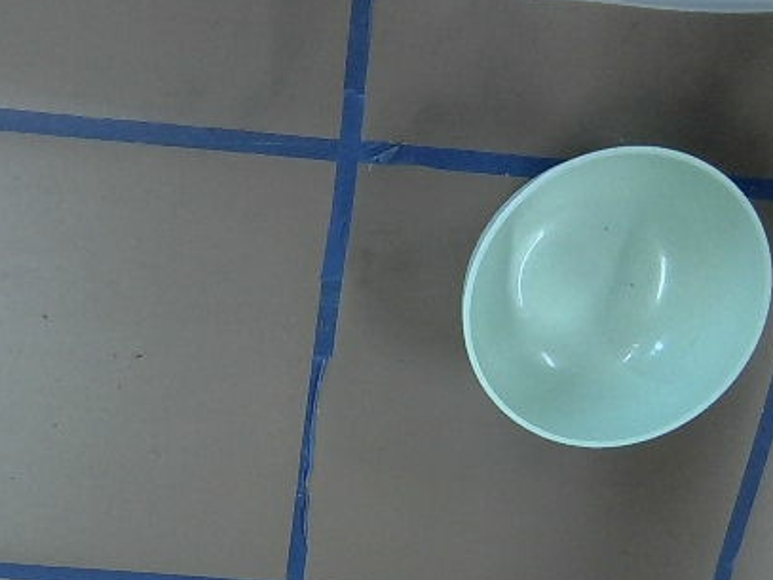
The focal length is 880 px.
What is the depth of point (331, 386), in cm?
45.7
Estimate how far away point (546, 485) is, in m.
0.477
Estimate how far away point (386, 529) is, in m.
0.484
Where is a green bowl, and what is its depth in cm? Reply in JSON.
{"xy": [616, 299], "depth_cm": 43.6}
